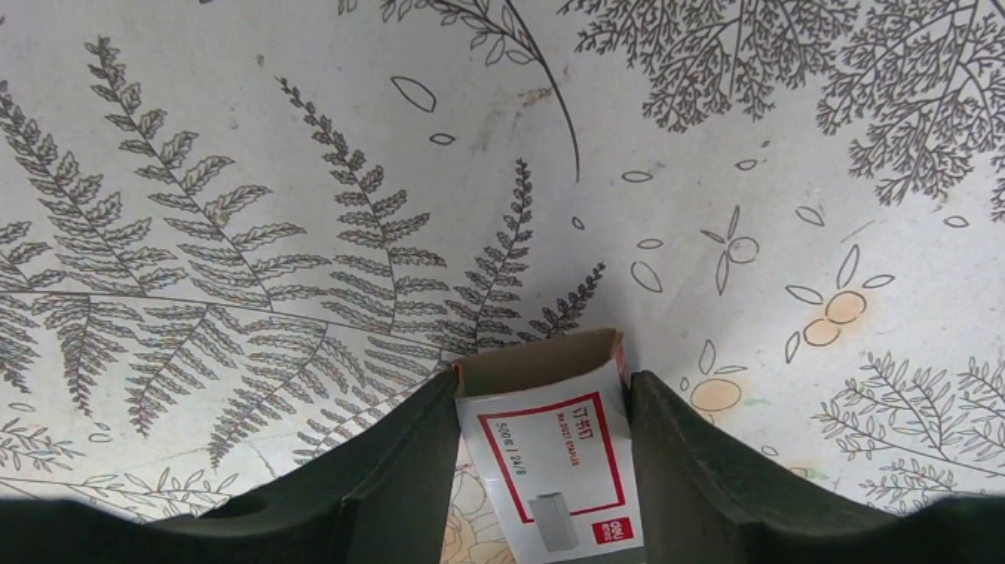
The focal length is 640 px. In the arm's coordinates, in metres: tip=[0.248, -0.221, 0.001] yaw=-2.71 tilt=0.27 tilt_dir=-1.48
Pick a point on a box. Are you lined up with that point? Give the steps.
Box: at (541, 405)
Where the gripper would land: (546, 381)
Error right in the picture ≈ -0.002 m
Error up in the picture ≈ 0.004 m
Picture right, in the arm's axes = (cos(yaw), sin(yaw)) = (cos(-2.71), sin(-2.71)) = (-0.908, -0.418)
Picture up, in the arm's axes = (-sin(yaw), cos(yaw)) = (0.418, -0.908)
Move = error right × picture right + error up × picture up = -0.002 × (-0.908, -0.418) + 0.004 × (0.418, -0.908) = (0.003, -0.003) m
Goal = tip + move = (0.248, -0.221) + (0.003, -0.003) = (0.251, -0.224) m
Length of the move = √(0.003² + (-0.003)²) = 0.004 m
Lined up (within 0.02 m)? 0.004 < 0.02, so yes
